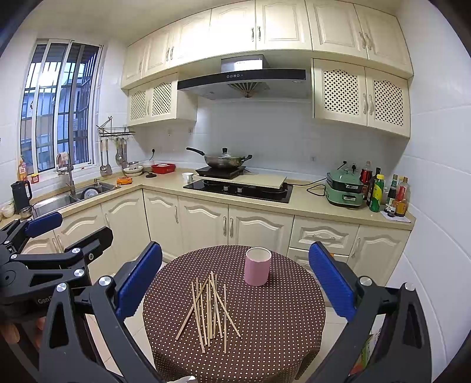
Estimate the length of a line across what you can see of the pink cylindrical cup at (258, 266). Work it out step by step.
Actual span ≈ 7.6 cm
Edges: (244, 265), (270, 267)
Span in pixels = √((270 - 244)² + (267 - 265)²) = 26 px
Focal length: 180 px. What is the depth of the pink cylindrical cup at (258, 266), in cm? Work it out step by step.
Distance = focal length × actual span / span in pixels = 180 × 7.6 / 26 = 52.6 cm
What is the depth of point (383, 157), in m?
1.057
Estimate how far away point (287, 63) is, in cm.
101.2
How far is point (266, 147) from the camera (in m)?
1.447
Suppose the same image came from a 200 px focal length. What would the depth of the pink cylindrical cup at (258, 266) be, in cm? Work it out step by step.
Distance = focal length × actual span / span in pixels = 200 × 7.6 / 26 = 58.5 cm
